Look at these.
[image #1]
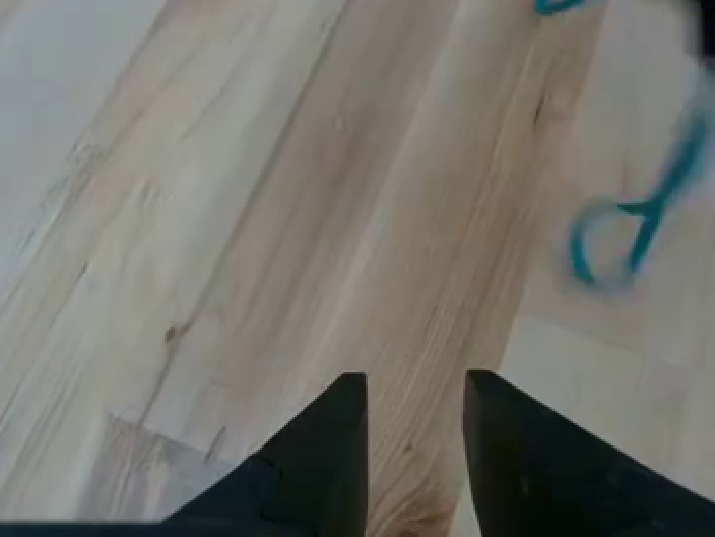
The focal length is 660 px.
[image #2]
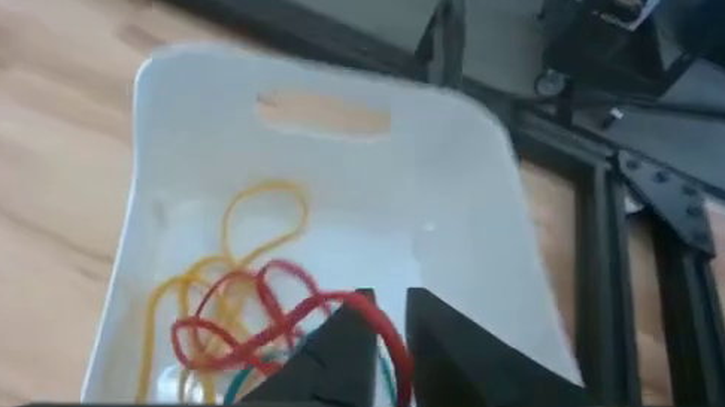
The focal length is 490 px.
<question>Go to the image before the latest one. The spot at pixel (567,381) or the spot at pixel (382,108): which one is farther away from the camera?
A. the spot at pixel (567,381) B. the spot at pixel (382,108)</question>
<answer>B</answer>
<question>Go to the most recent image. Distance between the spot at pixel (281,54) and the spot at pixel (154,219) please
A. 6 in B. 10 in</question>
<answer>A</answer>
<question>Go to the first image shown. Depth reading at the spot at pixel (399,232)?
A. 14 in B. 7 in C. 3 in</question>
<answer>B</answer>
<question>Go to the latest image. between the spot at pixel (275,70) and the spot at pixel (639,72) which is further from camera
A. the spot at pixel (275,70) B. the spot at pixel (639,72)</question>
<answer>B</answer>
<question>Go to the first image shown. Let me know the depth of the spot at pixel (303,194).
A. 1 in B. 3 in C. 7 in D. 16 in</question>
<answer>C</answer>
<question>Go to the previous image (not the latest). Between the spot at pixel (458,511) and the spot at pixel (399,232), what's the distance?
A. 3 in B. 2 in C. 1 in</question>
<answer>A</answer>
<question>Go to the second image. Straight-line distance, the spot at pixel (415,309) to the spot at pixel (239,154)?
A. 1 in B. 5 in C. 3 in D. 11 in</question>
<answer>B</answer>
